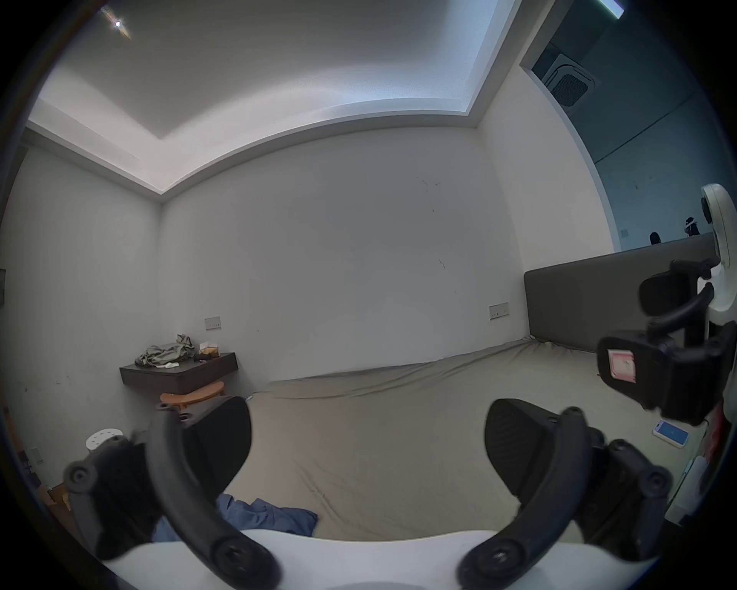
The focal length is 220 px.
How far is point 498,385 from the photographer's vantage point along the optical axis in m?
0.849

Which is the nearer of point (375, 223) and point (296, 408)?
point (296, 408)

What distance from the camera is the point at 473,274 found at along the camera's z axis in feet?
4.714

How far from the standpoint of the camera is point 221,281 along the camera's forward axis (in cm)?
147.5

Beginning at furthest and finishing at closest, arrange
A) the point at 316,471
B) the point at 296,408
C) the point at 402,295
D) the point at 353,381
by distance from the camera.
the point at 402,295, the point at 353,381, the point at 296,408, the point at 316,471

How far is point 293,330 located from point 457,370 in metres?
1.098

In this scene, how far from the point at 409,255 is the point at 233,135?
1.940m

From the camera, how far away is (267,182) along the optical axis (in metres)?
1.485

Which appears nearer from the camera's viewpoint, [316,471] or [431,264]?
[316,471]

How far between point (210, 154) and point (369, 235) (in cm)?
172.9

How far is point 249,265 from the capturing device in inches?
57.89

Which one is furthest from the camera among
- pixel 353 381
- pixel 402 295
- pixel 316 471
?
pixel 402 295

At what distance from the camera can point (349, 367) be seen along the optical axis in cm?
143.8

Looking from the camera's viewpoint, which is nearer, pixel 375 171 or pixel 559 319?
pixel 559 319

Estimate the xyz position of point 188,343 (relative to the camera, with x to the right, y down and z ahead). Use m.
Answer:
(-1.460, 0.387, 1.340)

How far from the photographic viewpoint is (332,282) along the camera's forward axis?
1452 mm

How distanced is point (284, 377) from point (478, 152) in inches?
94.99

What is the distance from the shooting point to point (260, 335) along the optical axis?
1460mm

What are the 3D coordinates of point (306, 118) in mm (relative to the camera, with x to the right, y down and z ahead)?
(-528, -1511, 1401)

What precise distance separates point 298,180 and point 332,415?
1.596 meters

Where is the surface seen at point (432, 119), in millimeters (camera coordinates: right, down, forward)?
(535, -1484, 1392)

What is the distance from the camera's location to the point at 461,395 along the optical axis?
85.7 centimetres

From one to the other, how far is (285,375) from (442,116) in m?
2.414
